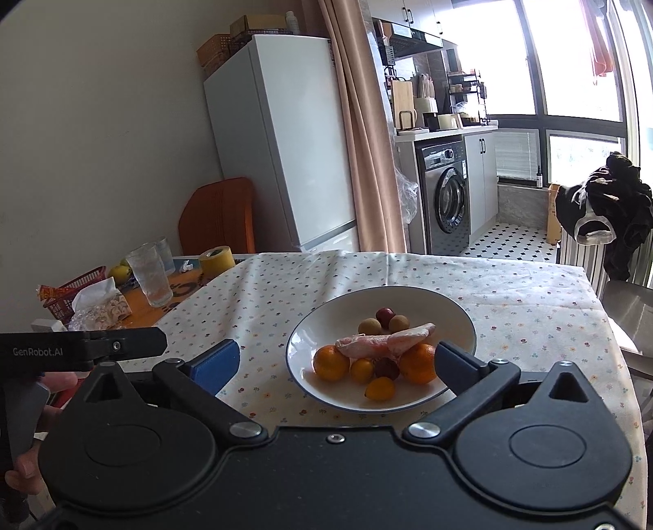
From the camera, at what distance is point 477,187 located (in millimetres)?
2126

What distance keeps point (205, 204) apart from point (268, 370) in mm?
1170

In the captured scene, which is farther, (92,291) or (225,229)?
(225,229)

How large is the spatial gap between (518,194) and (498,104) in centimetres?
85.5

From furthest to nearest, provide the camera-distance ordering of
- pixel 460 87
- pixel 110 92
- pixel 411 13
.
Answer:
pixel 460 87, pixel 411 13, pixel 110 92

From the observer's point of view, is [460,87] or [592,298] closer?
[592,298]

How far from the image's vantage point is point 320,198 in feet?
3.989

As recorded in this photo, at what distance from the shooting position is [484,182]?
2.214 meters

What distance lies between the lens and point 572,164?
189.8 cm

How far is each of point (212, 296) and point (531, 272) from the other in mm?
580

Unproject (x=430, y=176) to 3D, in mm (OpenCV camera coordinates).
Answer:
(556, -544, 1673)

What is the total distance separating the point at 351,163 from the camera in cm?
127.0

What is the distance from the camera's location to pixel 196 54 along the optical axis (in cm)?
114.5

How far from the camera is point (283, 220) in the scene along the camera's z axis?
3.859ft

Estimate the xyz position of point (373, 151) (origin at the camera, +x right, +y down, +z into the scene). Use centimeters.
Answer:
(16.8, -52.3, 127.5)

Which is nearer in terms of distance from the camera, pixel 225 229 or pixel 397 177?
pixel 225 229

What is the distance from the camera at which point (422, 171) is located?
161.7cm

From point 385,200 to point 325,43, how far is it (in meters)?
0.782

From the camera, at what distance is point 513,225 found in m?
2.418

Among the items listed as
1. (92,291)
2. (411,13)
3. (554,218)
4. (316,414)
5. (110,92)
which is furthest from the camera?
(554,218)

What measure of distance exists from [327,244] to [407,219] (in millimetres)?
557

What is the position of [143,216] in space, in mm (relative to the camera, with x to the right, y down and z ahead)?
(-893, -246, 1194)

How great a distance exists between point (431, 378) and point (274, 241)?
42.58 inches
